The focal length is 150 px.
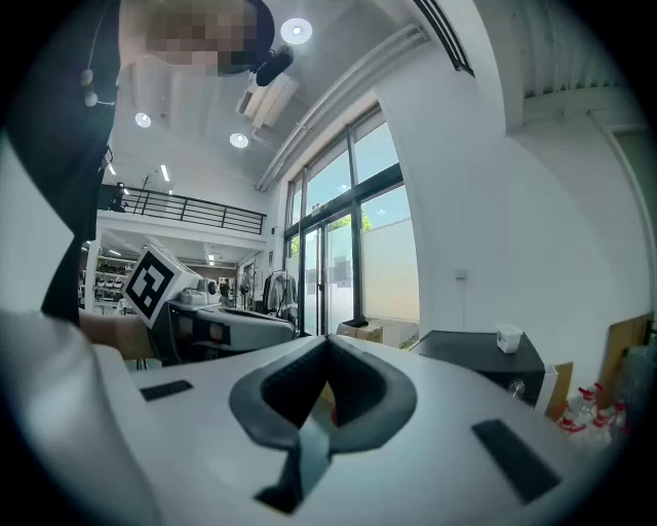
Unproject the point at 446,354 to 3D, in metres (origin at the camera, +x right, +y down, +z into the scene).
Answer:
(0.518, 0.414, 0.508)

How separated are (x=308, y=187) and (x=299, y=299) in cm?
280.3

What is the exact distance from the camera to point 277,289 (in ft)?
10.098

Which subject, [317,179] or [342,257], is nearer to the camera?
[342,257]

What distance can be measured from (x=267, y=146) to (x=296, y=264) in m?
3.484

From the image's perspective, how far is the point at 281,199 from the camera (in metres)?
4.403

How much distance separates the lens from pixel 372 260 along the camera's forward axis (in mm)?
2091

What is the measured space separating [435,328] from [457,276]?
46.7cm

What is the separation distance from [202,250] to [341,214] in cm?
500.2

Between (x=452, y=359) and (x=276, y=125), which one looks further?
(x=276, y=125)

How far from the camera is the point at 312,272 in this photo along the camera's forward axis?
309.1cm

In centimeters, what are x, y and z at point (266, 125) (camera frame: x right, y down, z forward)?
(-159.5, -356.1, 322.1)

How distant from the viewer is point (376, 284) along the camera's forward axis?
6.563 ft

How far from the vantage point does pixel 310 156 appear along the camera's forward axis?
3.664m

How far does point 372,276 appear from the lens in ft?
6.774

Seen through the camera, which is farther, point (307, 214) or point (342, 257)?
point (307, 214)

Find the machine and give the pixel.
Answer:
[482, 353]

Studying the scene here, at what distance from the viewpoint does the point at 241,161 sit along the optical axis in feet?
14.251
